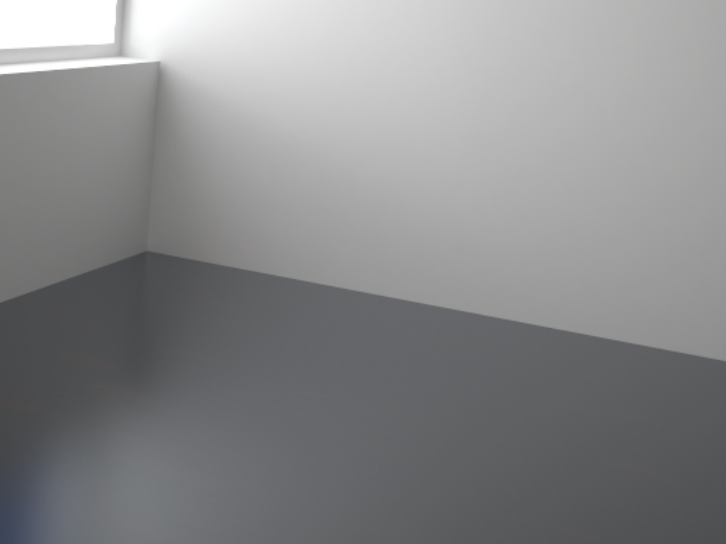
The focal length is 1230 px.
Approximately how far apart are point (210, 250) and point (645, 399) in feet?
7.02

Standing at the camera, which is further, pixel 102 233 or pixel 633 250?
pixel 102 233

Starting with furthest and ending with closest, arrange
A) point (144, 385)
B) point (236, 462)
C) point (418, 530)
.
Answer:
point (144, 385) > point (236, 462) > point (418, 530)

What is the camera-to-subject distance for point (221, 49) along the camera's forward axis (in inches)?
209

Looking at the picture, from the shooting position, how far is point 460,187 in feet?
16.5

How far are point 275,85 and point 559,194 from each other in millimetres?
1311

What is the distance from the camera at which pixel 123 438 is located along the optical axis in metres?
3.59

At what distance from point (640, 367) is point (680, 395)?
29 centimetres

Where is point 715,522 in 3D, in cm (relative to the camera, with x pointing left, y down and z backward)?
(-94, 66, -338)

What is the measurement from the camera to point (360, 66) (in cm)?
509

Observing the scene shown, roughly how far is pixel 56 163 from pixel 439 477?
2200mm

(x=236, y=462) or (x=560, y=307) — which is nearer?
(x=236, y=462)

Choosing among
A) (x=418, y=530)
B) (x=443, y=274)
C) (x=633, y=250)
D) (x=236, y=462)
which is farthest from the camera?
(x=443, y=274)

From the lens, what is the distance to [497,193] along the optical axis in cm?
498

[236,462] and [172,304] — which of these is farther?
[172,304]

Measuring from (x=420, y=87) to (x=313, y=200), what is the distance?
0.70 meters

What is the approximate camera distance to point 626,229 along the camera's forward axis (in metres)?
4.82

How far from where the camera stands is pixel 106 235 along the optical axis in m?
5.31

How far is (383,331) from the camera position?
4.78 meters

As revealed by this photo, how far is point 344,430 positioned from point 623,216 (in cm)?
164

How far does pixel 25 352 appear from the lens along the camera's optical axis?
13.8 feet

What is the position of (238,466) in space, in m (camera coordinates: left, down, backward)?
(0.34, 0.52, -3.47)

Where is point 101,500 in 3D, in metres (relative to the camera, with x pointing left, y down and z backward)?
(0.66, 0.56, -3.20)
